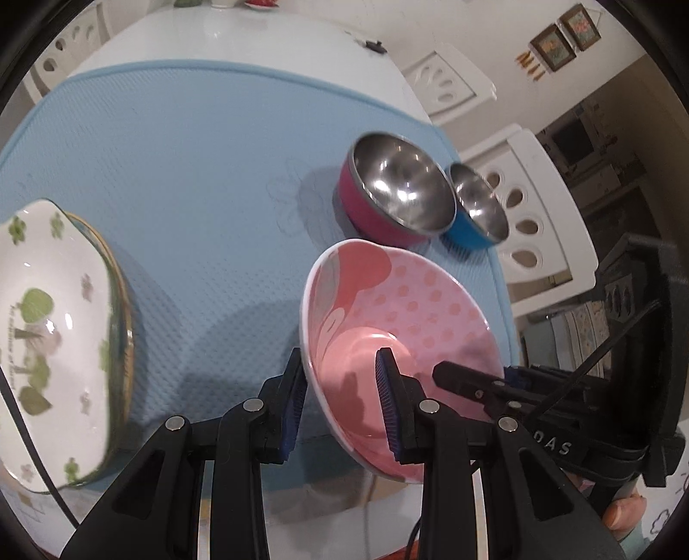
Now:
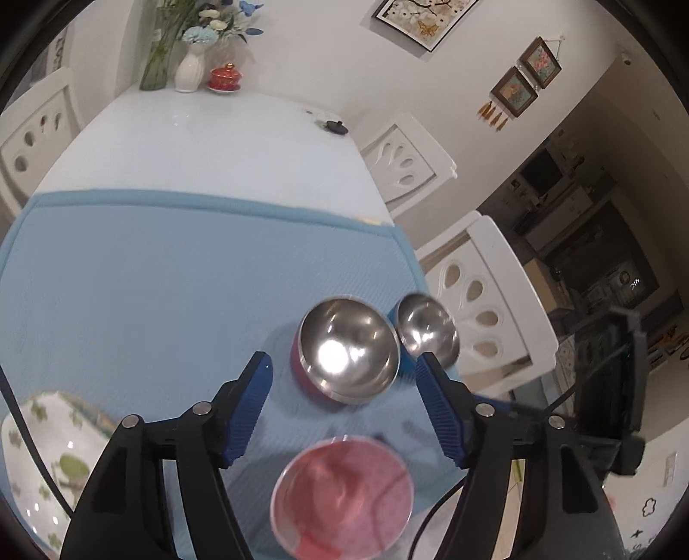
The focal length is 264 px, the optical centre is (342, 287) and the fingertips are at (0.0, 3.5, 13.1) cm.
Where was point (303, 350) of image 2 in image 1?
[357, 169]
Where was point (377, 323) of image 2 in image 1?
[432, 169]
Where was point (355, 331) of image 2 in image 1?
[408, 172]
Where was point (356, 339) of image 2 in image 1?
[408, 181]
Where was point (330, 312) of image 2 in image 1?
[381, 148]
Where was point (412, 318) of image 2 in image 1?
[461, 190]
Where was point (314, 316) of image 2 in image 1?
[366, 147]
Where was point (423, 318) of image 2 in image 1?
[471, 192]
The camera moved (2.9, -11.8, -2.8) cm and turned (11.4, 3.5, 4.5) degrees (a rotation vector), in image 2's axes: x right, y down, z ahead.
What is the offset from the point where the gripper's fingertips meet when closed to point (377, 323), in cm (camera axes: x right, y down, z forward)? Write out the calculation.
Same point in image 1: (432, 169)
Lens distortion: too large to triangulate
Depth by eye ≈ 29.2 cm
Right of the camera = (x - centre x) * depth / focal length = (377 - 342) * 29.2 / 264 = 3.9 cm
Down from the camera = (y - centre y) * depth / focal length = (323 - 287) * 29.2 / 264 = 4.0 cm
Offset = (right, down, depth) - fingertips = (3.9, 4.0, 29.2) - (0.0, 3.5, 13.1) = (3.9, 0.5, 16.1) cm
If I closed now, would that point be between the fingertips? no
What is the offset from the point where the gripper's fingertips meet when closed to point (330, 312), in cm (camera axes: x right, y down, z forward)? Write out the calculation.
Same point in image 1: (381, 148)
Lens distortion: too large to triangulate
Depth by eye ≈ 27.9 cm
Right of the camera = (x - centre x) * depth / focal length = (330 - 342) * 27.9 / 264 = -1.3 cm
Down from the camera = (y - centre y) * depth / focal length = (312 - 287) * 27.9 / 264 = 2.6 cm
Offset = (right, down, depth) - fingertips = (-1.3, 2.6, 27.9) - (0.0, 3.5, 13.1) = (-1.3, -0.9, 14.8) cm
If I closed now, would that point be between the fingertips? no
